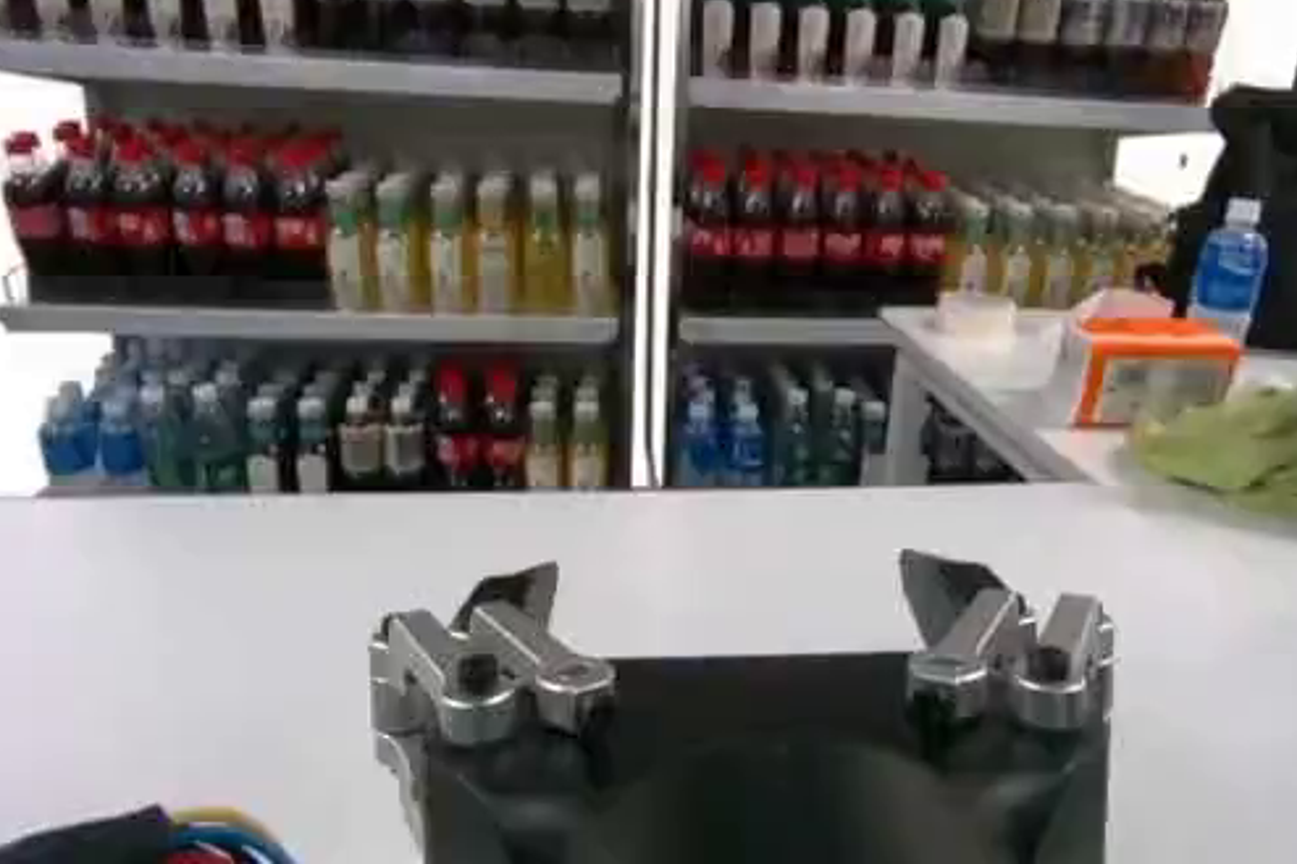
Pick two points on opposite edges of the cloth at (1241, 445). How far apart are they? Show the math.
Physical span: about 9.6 cm
Opposite edges: (1233, 395), (1252, 509)
Span in the image = sqrt((1252 - 1233)^2 + (509 - 395)^2) = 116 px
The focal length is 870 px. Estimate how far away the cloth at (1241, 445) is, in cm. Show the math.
Depth = focal length * physical span / span in the image = 870 * 9.6 / 116 = 72.0 cm
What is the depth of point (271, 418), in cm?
134.5
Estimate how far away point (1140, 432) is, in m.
0.736
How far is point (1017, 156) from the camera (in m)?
1.712
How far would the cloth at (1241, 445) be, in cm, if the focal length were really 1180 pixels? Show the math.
Depth = focal length * physical span / span in the image = 1180 * 9.6 / 116 = 97.7 cm
